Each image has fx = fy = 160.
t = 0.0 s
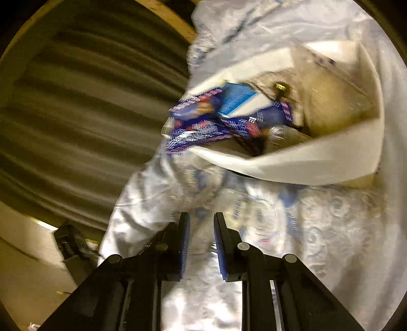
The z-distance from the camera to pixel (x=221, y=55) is 0.357 m.
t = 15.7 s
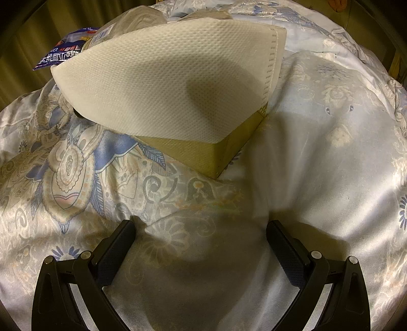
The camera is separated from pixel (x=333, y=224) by 0.085 m.
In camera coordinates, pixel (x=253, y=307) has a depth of 0.074 m.
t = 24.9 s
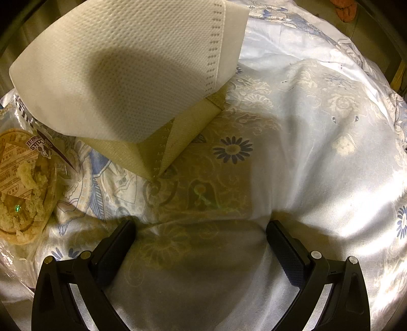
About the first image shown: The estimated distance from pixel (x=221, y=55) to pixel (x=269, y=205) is 0.427 m.
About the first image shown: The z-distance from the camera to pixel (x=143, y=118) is 0.970 m.
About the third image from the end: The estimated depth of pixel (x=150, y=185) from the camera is 0.355 m.
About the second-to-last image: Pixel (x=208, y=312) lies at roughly 0.074 m from the camera.
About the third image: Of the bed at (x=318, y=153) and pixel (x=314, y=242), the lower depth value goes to pixel (x=314, y=242).
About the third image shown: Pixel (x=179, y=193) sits 0.103 m from the camera.
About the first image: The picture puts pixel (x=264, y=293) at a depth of 0.046 m.
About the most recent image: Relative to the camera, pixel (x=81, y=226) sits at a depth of 0.096 m.
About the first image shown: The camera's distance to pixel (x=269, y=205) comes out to 0.180 m.
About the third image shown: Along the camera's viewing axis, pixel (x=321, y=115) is 0.111 m out.
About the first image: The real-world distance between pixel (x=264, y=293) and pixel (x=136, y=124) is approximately 1.084 m.
